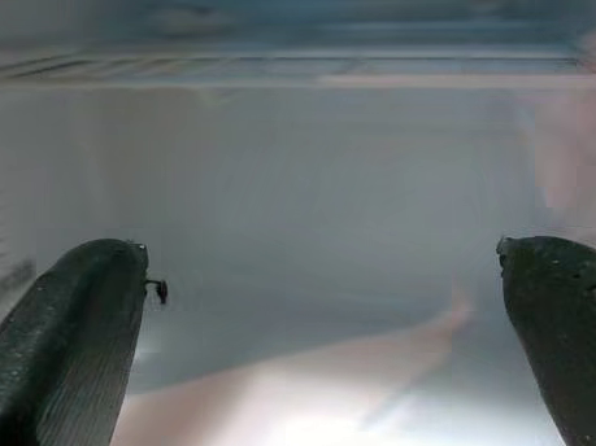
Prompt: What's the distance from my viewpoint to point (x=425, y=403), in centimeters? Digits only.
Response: 32.0

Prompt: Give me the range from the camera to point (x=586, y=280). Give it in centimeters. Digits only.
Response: 7.6

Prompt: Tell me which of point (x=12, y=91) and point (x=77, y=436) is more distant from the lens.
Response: point (x=12, y=91)

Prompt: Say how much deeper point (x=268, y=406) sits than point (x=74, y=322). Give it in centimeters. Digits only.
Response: 25.4

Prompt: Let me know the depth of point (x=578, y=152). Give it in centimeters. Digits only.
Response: 27.3

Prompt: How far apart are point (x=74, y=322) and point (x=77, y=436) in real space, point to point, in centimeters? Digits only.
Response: 1.4

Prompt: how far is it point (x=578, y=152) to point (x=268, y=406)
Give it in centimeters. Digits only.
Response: 22.3

